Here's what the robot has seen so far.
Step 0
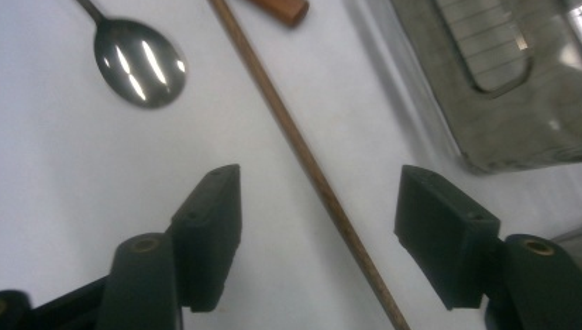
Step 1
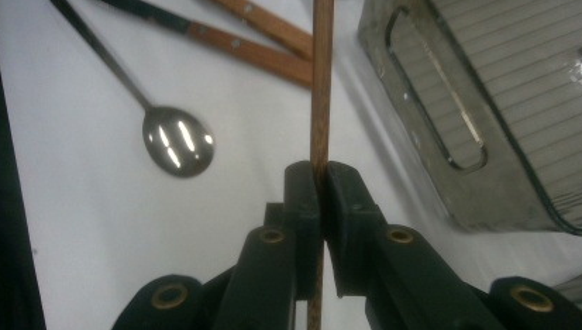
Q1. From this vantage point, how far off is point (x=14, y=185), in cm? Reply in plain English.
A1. Close to 19.4 cm.

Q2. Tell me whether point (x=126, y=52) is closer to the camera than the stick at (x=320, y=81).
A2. Nope.

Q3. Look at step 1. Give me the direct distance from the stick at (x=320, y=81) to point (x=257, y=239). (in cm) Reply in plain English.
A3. I'd say 4.3 cm.

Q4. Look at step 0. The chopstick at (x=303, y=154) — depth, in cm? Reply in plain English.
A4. About 15.4 cm.

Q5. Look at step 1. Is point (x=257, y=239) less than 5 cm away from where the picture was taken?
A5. Nope.

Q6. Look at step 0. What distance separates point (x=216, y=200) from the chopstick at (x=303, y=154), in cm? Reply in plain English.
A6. Straight line: 8.2 cm.

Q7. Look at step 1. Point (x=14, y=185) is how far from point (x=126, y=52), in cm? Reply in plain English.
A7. The distance is about 11.1 cm.

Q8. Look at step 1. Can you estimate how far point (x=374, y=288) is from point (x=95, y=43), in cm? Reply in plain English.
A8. They're about 24.4 cm apart.

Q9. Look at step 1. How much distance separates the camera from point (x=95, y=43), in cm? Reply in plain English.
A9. Estimated at 21.5 cm.

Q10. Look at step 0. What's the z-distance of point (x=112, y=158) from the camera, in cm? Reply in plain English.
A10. Looks like 15.3 cm.

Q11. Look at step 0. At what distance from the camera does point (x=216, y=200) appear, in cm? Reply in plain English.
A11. It's about 7.7 cm away.

